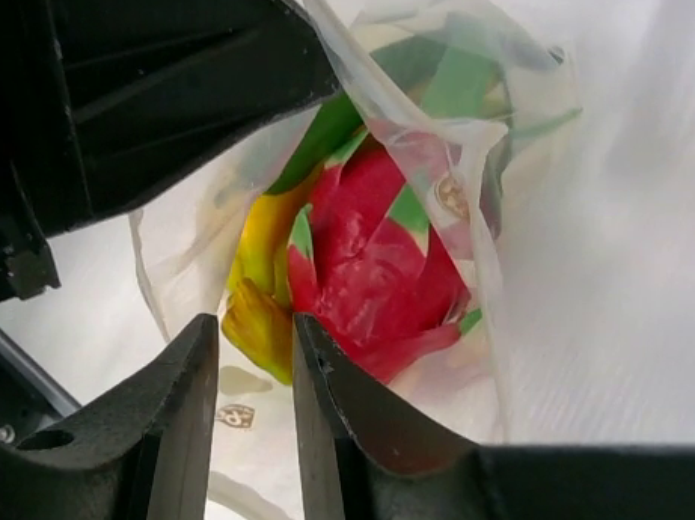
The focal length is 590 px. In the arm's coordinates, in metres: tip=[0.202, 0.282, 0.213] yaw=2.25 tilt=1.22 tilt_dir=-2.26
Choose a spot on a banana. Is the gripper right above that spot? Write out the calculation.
Banana: at (261, 293)
Where the gripper would land: (253, 324)
Error right in the picture ≈ -0.060 m
Error up in the picture ≈ 0.037 m
Picture right, in the arm's axes = (cos(yaw), sin(yaw)) = (cos(2.25), sin(2.25)) = (-0.628, 0.778)
Picture up, in the arm's axes = (-sin(yaw), cos(yaw)) = (-0.778, -0.628)
Move = error right × picture right + error up × picture up = -0.060 × (-0.628, 0.778) + 0.037 × (-0.778, -0.628) = (0.009, -0.070) m
New position = tip + move = (0.202, 0.282) + (0.009, -0.070) = (0.211, 0.212) m
Distance to move = √(0.009² + (-0.070)²) = 0.071 m
Lined up (within 0.02 m)? 0.071 ≥ 0.02, so no
